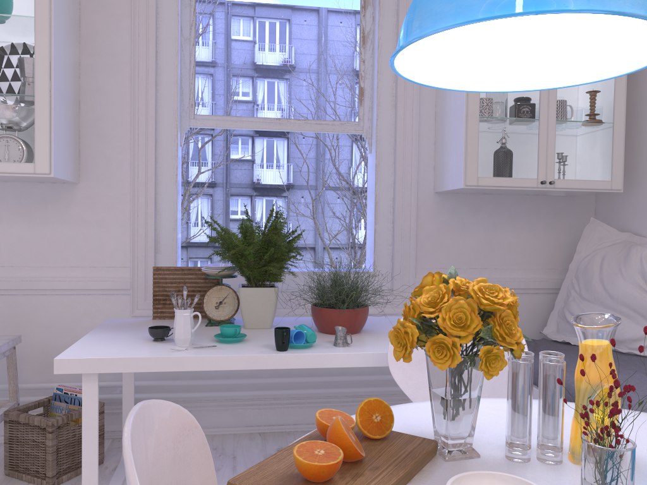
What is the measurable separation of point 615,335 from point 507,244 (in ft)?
2.35

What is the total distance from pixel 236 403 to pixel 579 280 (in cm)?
187

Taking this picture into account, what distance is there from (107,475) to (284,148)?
14.4 ft

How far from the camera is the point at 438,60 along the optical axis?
141 cm

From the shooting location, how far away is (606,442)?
0.89m

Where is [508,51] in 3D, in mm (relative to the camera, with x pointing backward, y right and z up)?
(-1435, 473, 489)

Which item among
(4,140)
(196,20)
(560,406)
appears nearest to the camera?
(560,406)

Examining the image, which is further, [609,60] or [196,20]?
[196,20]

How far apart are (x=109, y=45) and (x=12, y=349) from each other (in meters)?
1.49

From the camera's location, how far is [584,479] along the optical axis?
2.81 ft

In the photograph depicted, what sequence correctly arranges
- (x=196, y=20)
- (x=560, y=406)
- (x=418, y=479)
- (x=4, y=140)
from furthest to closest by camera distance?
1. (x=196, y=20)
2. (x=4, y=140)
3. (x=560, y=406)
4. (x=418, y=479)

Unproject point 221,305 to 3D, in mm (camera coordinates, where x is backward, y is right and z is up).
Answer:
(-2387, -435, -268)

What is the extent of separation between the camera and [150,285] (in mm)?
2787

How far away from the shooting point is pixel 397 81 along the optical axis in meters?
2.96

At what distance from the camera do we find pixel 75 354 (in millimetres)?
1825

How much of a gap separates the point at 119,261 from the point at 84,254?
0.54 feet

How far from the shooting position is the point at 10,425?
2303 millimetres

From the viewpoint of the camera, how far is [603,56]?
1.32m

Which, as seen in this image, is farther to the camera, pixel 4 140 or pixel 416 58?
pixel 4 140

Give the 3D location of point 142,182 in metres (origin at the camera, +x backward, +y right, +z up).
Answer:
(-2.76, -0.89, 0.30)

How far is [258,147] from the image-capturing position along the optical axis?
242 inches

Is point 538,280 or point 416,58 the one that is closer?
point 416,58

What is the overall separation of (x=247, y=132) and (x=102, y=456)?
4269 millimetres
